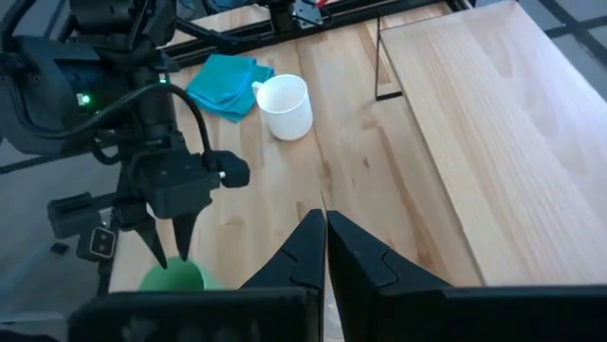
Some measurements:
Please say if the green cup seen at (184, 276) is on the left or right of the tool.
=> Left
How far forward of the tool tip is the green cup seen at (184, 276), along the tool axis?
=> About 21 centimeters
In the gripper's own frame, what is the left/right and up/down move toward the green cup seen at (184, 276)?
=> Left by 15 centimeters / down by 20 centimeters
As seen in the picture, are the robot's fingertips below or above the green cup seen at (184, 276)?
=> Above
